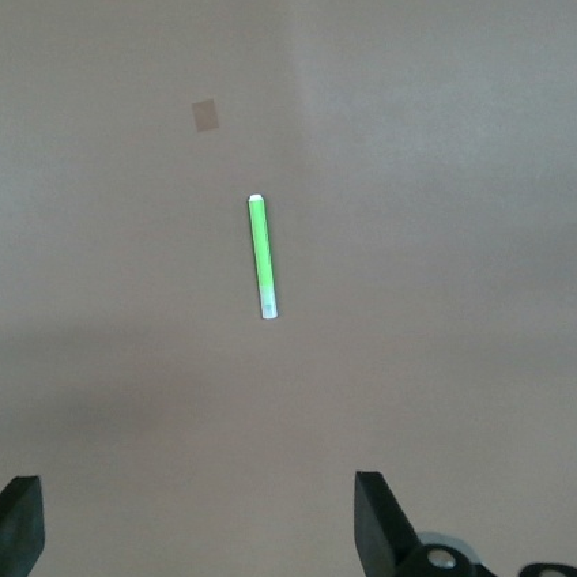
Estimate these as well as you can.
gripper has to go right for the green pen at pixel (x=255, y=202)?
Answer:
yes
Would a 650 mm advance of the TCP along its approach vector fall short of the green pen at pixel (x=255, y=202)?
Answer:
no
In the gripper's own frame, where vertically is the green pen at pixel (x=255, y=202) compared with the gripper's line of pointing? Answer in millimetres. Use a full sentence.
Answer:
Measured in the wrist cam image, the green pen at pixel (x=255, y=202)'s vertical distance from the end effector's aim line is 113 mm up.
